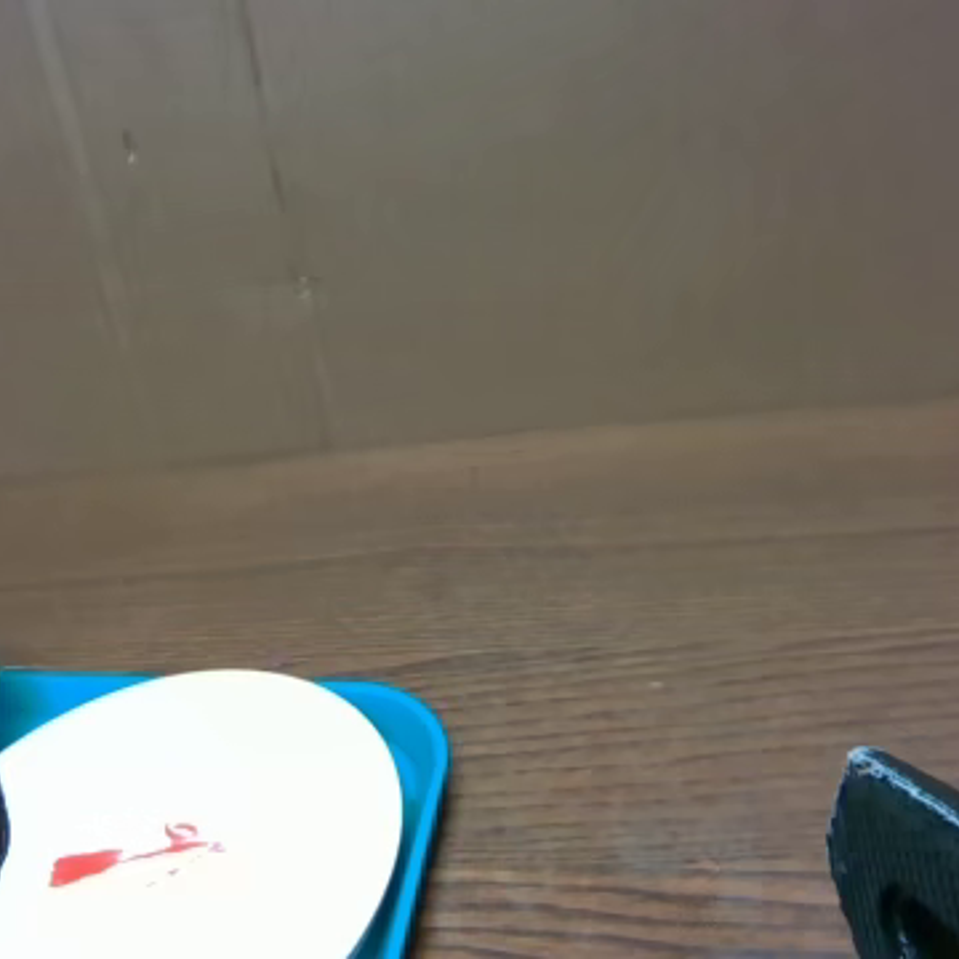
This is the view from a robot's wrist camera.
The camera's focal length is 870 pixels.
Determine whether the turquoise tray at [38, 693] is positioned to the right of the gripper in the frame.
No.

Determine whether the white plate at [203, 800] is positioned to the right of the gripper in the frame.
No.

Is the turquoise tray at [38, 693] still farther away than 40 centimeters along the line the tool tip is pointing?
No.

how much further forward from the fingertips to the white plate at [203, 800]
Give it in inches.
7.1

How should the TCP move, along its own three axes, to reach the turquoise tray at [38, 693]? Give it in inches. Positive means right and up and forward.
(-7.1, -7.6, 10.1)

